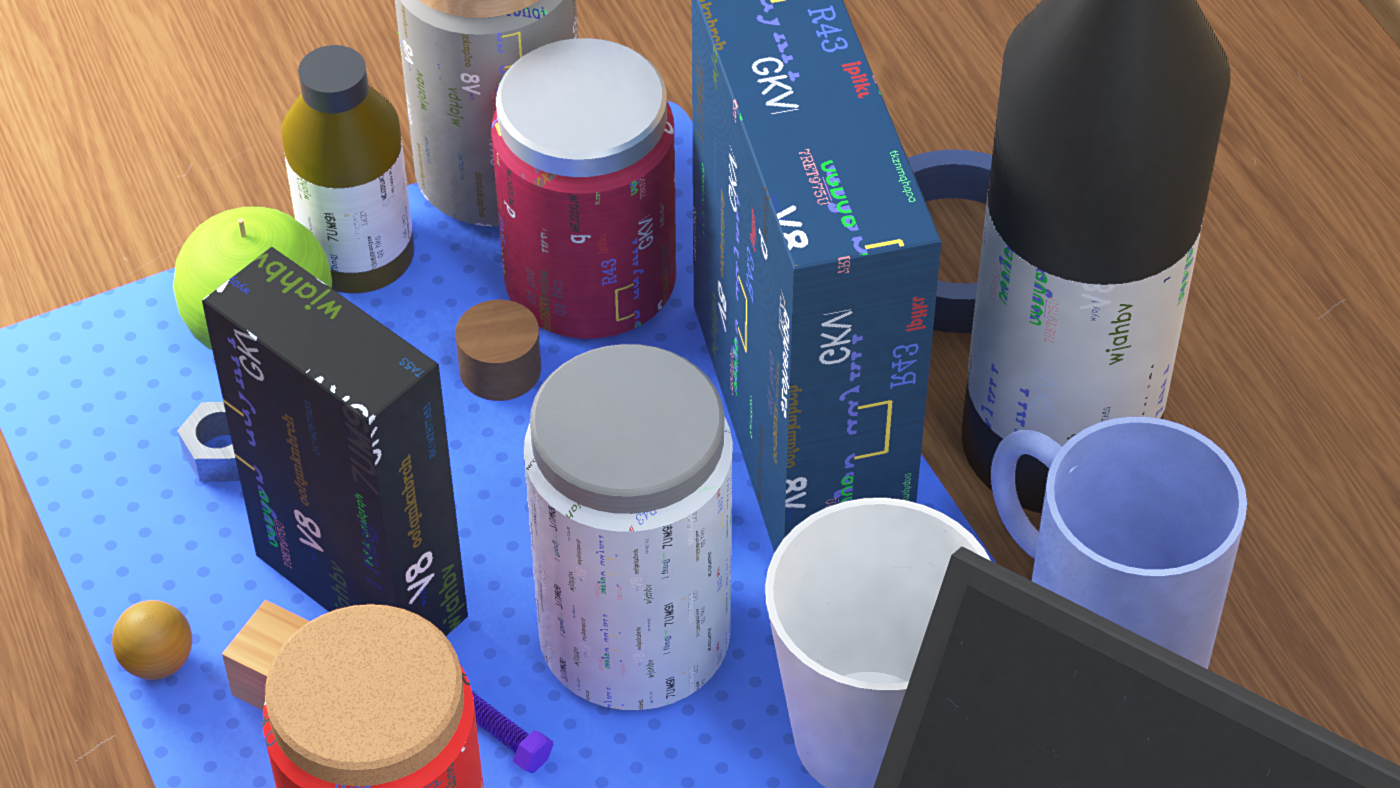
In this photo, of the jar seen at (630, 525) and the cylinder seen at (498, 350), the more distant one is the cylinder.
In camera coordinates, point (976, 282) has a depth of 1.33 m.
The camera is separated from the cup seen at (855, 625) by 1.17 m.
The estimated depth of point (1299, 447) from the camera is 1.27 m.
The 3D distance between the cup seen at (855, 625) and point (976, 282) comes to 0.23 m.
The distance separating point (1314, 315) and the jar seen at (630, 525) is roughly 0.41 m.
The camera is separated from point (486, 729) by 1.17 m.
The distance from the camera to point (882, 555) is 1.14 m.
